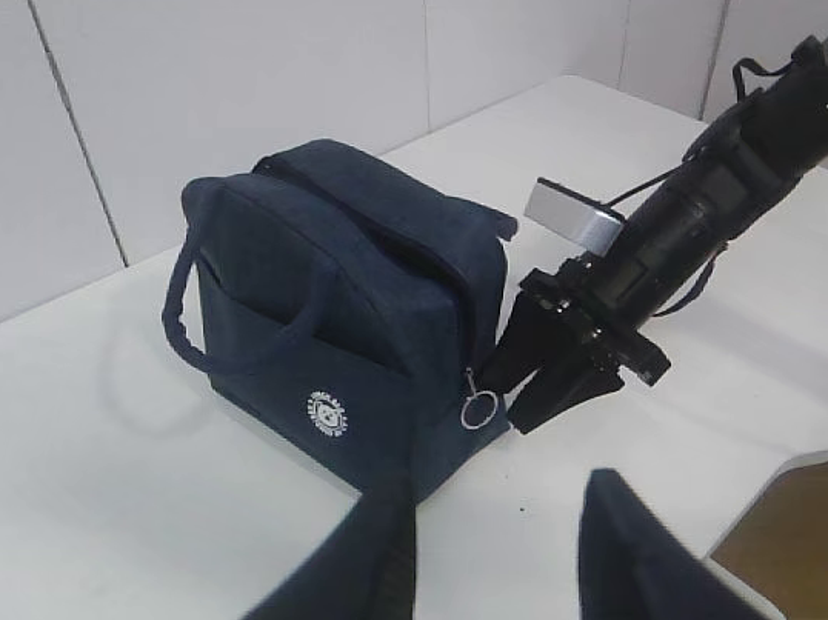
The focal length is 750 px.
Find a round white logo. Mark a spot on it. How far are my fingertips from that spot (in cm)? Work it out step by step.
Where the fingertips would meet: pixel (500, 548), depth ≈ 12.0 cm
Round white logo: pixel (327, 414), depth ≈ 49.6 cm
Ahead = object depth − fingertip depth = 49.6 − 12.0 = 37.6 cm
Right of the fingertips ≈ -10.5 cm
Down from the fingertips ≈ 2.4 cm
Total distance = √(ahead² + right² + down²) = √(37.6² + (-10.5)² + 2.4²) = 39.1 cm
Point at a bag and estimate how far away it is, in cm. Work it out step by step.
Location: (351, 280)
Edges: (185, 244), (472, 369)
Size in the image = √((472 − 185)² + (369 − 244)²) = 313 px
Actual size ≈ 19.6 cm
Distance = focal length × actual size ÷ size in the image = 750 × 19.6 ÷ 313 = 47.0 cm
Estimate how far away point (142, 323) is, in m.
0.660
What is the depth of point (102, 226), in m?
0.678
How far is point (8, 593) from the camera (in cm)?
47.4
